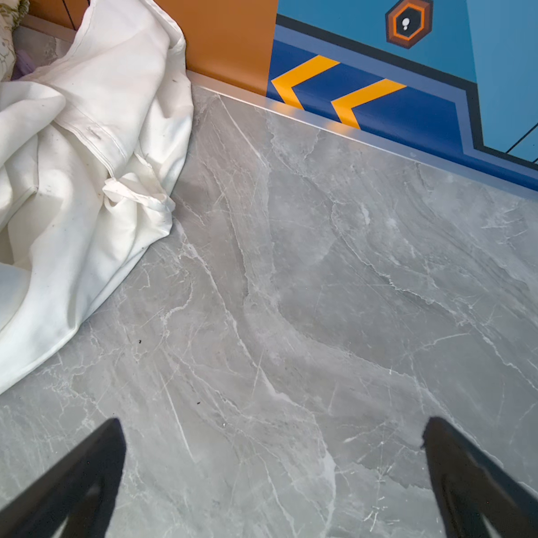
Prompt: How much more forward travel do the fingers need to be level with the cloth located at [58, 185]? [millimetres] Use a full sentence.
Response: Counting only the direction the gripper points, the cloth located at [58, 185] is ahead of the jaw tips by 177 millimetres.

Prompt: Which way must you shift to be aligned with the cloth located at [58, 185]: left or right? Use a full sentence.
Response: To center on the cloth located at [58, 185], the arm must translate left.

